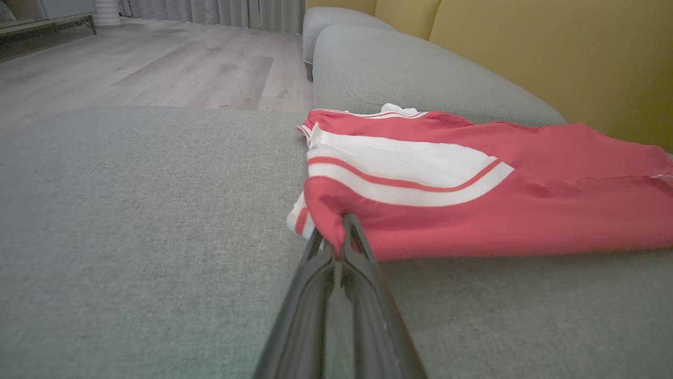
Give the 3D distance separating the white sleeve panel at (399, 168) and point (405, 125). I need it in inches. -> 4.0 in
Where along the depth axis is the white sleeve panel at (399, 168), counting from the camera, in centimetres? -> 18.5 cm
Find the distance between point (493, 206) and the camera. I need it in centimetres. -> 16.6 cm
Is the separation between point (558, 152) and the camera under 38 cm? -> Yes
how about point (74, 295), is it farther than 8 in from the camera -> No
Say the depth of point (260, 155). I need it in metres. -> 0.207 m
